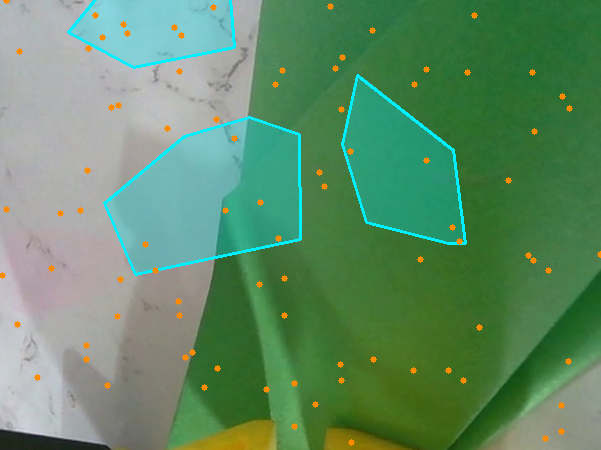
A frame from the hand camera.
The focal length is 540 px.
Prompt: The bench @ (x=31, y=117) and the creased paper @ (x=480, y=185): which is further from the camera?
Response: bench

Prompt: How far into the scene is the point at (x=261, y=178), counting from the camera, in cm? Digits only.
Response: 8.6

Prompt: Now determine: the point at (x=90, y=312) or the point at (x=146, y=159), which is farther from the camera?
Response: point at (x=90, y=312)

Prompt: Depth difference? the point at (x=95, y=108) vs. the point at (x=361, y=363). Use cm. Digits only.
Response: 4.6

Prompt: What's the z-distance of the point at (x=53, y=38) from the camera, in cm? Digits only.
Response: 13.4

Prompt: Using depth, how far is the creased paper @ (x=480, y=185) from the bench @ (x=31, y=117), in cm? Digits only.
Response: 12.8

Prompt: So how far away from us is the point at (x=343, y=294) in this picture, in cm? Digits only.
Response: 7.9

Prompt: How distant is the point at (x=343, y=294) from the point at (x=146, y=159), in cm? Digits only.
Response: 5.9

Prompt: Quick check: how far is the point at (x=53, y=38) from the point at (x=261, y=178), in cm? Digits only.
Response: 8.3

